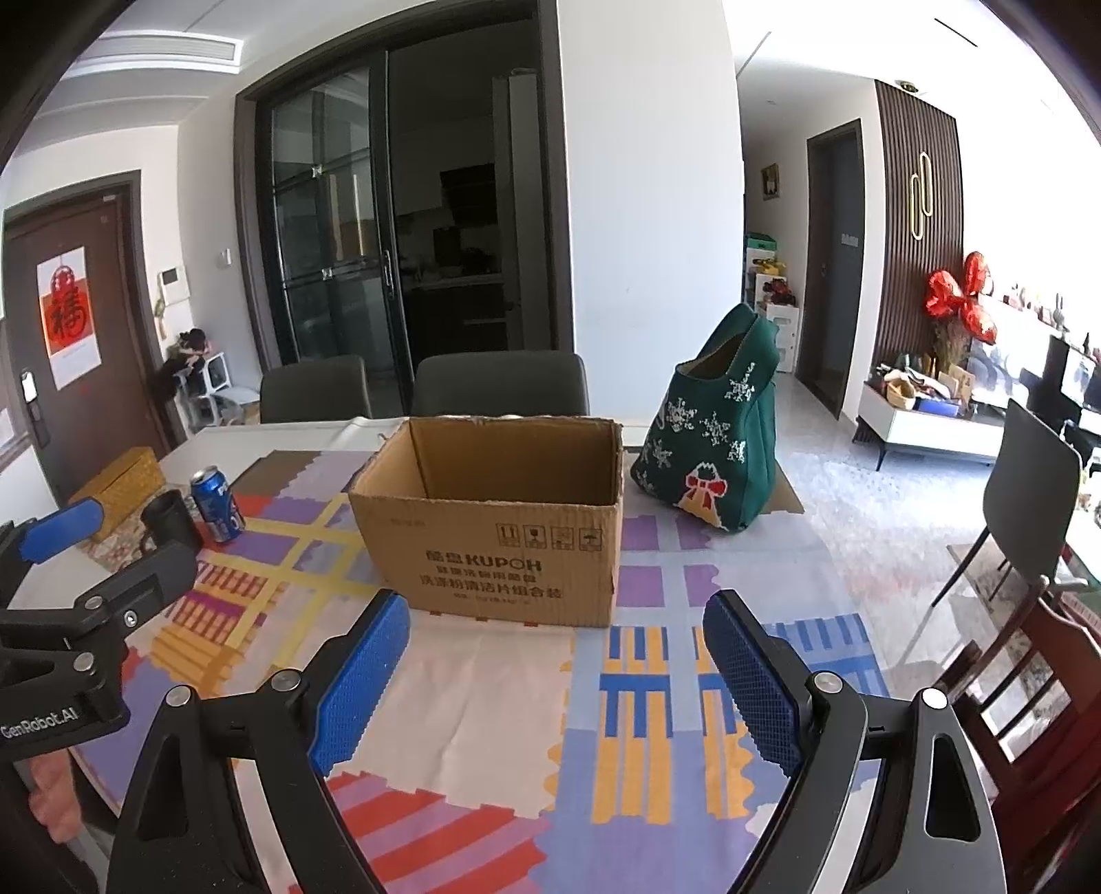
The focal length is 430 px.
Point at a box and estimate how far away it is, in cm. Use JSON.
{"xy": [475, 516], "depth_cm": 32.4}
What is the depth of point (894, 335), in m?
1.83
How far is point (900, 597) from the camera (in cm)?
116.8
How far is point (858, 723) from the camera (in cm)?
5.5
